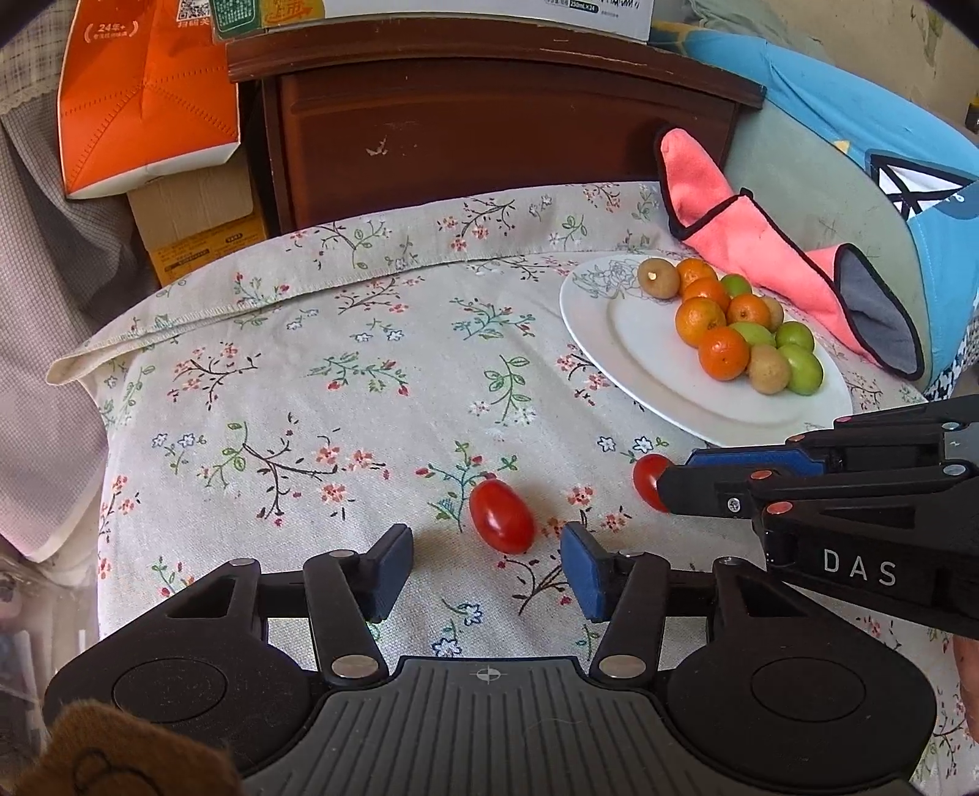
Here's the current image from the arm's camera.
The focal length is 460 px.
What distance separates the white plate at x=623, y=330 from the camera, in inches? approximately 10.3 inches
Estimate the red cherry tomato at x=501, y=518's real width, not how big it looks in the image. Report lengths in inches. approximately 0.8 inches
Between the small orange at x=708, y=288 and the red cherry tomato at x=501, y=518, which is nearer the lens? the red cherry tomato
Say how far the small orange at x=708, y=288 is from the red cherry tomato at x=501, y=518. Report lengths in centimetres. approximately 20.9 centimetres
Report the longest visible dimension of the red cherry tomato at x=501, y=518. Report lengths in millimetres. approximately 31 millimetres
